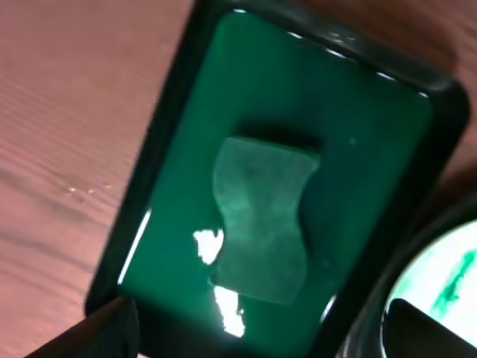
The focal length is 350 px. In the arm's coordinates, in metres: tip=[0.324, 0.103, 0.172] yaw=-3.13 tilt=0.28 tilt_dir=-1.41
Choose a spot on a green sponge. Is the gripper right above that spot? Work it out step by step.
Green sponge: pixel (264, 170)
Going straight down, the gripper lands at: (268, 202)
Gap right in the picture ≈ -0.004 m
Gap up in the picture ≈ 0.023 m
Picture right, in the arm's axes = (cos(yaw), sin(yaw)) = (cos(-3.13), sin(-3.13)) = (-1.000, -0.012)
Picture up, in the arm's axes = (-sin(yaw), cos(yaw)) = (0.012, -1.000)
Move = gap right × picture right + gap up × picture up = -0.004 × (-1.000, -0.012) + 0.023 × (0.012, -1.000) = (0.004, -0.023) m
Target = tip + move = (0.324, 0.103) + (0.004, -0.023) = (0.328, 0.080) m
Distance to move = √(0.004² + (-0.023)²) = 0.023 m
Lined up (within 0.02 m)? 0.023 ≥ 0.02, so no
